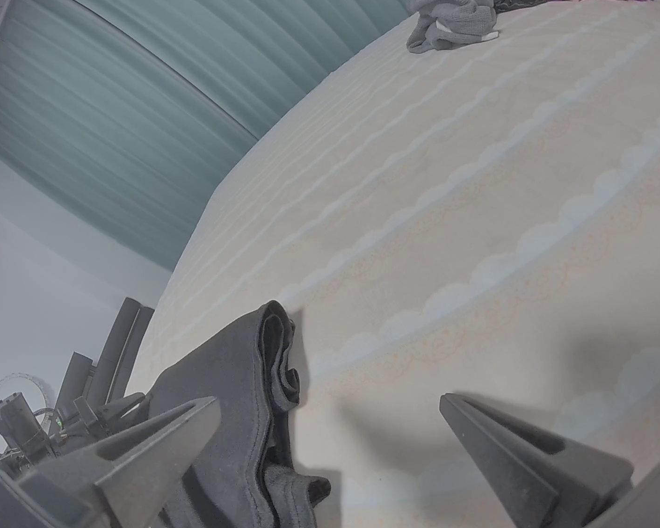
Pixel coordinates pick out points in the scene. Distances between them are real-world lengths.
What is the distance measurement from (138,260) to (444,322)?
104.32 inches

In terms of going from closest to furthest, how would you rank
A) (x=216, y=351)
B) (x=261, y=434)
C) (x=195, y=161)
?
(x=261, y=434) < (x=216, y=351) < (x=195, y=161)

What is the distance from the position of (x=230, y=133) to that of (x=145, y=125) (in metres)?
0.609

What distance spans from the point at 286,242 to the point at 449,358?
0.212 meters

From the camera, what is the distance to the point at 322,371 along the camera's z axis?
0.473 ft

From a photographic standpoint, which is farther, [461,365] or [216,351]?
[216,351]

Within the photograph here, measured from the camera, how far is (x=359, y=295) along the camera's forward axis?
0.524 feet

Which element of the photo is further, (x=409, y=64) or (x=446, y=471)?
(x=409, y=64)

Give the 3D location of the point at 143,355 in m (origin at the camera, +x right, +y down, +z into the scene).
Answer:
(-0.526, 0.249, 0.545)

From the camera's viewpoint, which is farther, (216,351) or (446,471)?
(216,351)

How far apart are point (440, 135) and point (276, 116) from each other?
1498mm

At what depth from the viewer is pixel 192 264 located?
608 mm

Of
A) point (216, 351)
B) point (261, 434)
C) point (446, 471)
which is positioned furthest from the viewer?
point (216, 351)

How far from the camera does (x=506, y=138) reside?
141mm

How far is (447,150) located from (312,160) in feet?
0.779

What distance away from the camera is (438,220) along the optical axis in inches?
5.80

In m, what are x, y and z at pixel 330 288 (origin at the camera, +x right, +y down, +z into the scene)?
(0.000, 0.018, 0.182)

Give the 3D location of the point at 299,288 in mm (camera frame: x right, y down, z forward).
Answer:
(-26, 21, 209)

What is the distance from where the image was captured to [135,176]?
148.2cm

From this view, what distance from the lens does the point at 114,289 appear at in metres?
1.662

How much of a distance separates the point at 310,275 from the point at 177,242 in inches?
89.12

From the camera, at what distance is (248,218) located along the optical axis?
43.9 centimetres

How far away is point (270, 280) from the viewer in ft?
0.833
